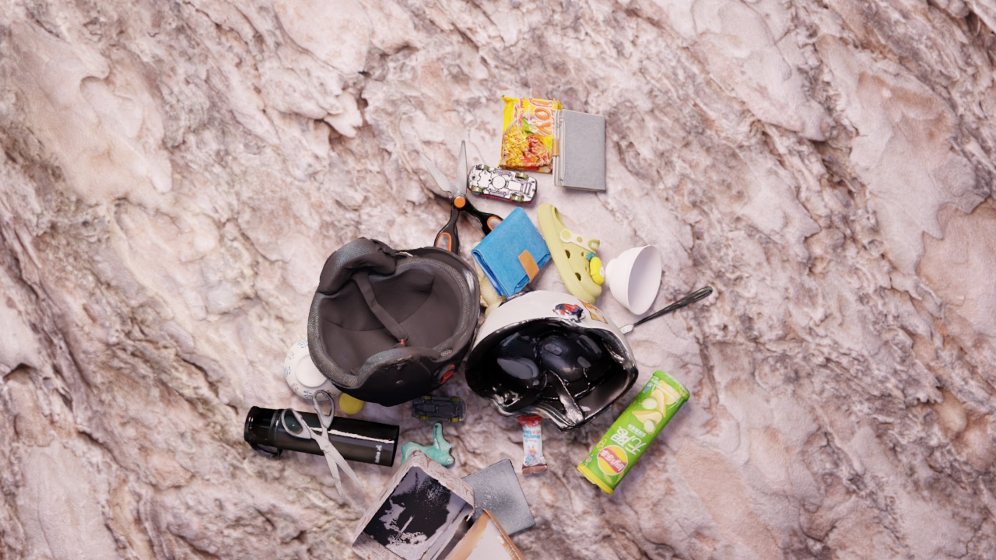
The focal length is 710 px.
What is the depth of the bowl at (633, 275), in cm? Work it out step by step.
Opposite edges: (636, 247), (636, 315)
Actual size across the line of sight ≈ 11.4 cm
Size in pixels = 315 - 247 = 68 px
Distance = focal length * actual size / size in pixels = 710 * 11.4 / 68 = 119.0 cm
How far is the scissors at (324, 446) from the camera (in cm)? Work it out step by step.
Opposite edges: (291, 408), (346, 498)
Actual size across the line of sight ≈ 16.7 cm
Size in pixels = sqrt((346 - 291)^2 + (498 - 408)^2) = 105 px
Distance = focal length * actual size / size in pixels = 710 * 16.7 / 105 = 112.9 cm
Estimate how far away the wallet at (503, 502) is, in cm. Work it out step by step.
Opposite edges: (484, 468), (512, 535)
Actual size across the line of sight ≈ 12.3 cm
Size in pixels = sqrt((512 - 484)^2 + (535 - 468)^2) = 73 px
Distance = focal length * actual size / size in pixels = 710 * 12.3 / 73 = 119.6 cm
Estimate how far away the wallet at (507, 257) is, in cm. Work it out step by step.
Opposite edges: (487, 278), (537, 230)
Actual size across the line of sight ≈ 11.4 cm
Size in pixels = sqrt((537 - 487)^2 + (278 - 230)^2) = 69 px
Distance = focal length * actual size / size in pixels = 710 * 11.4 / 69 = 117.3 cm
